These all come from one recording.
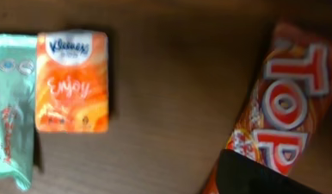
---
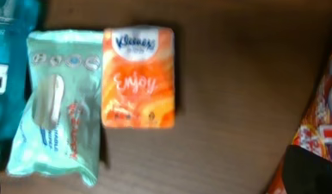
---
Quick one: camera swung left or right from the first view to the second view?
Left.
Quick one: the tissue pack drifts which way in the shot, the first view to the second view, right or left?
Right.
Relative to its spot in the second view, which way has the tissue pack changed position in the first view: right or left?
Left.
